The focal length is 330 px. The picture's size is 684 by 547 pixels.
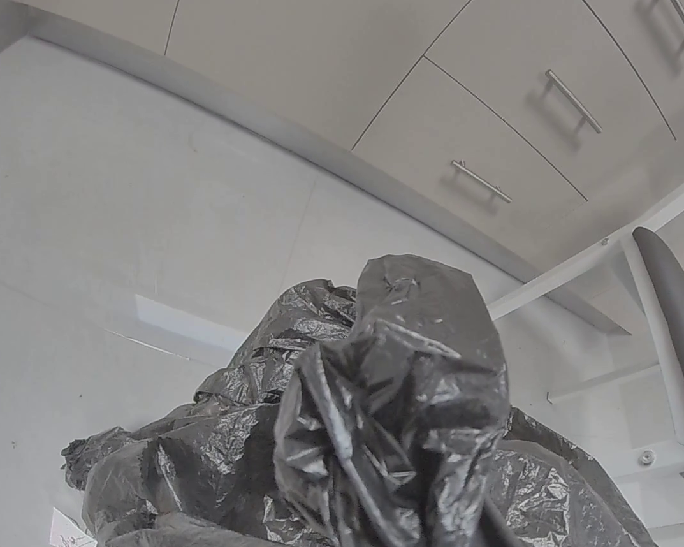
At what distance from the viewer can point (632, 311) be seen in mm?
835

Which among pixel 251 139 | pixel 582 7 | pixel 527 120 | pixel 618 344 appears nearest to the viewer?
pixel 582 7

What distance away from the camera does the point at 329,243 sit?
0.63m

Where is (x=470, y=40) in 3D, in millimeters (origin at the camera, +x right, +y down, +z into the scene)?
(167, -345, 398)

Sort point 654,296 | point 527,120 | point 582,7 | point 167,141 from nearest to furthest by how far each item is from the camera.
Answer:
point 654,296
point 582,7
point 527,120
point 167,141

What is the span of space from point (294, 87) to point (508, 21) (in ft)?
1.14

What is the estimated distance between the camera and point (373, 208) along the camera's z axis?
735mm

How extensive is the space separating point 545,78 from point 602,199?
0.31 meters

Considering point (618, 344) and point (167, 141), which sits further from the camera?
point (618, 344)

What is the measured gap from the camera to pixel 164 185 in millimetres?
525

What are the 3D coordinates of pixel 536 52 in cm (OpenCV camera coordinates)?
(26.7, -33.9, 38.0)

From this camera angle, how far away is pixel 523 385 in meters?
0.68

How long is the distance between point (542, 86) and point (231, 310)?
0.59 m

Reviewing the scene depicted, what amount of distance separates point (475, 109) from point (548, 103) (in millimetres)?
123

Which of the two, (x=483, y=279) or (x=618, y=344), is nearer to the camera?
(x=483, y=279)

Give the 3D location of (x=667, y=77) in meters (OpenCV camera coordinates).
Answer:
(0.495, -0.338, 0.317)

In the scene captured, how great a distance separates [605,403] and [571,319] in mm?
329

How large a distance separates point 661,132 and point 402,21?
49.5cm

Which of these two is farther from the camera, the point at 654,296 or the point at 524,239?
the point at 524,239

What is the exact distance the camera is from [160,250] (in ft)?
1.56

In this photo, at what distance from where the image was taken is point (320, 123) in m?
0.57

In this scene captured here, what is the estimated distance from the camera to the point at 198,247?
1.662ft

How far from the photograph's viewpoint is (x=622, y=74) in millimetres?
350
